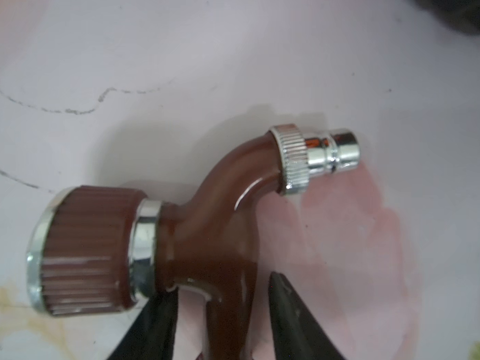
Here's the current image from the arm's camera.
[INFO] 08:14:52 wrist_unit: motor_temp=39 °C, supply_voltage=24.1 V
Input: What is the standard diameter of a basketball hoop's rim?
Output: 18 inches (about 46 cm)
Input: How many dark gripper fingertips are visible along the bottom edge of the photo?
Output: Two dark gripper fingertips are visible.
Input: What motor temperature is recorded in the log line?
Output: 39 °C
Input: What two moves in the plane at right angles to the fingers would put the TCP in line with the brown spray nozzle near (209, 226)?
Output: left by 0.2 inches, then up by 1.4 inches
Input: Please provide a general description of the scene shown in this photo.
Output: A glossy brown tap with a ribbed knob and shiny silver-coloured fittings is seen against a pale surface. The surface bears pinkish patches and thin dark lines, and two dark gripper fingertips are visible at the bottom edge.
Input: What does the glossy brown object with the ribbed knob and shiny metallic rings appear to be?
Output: A tap, or faucet
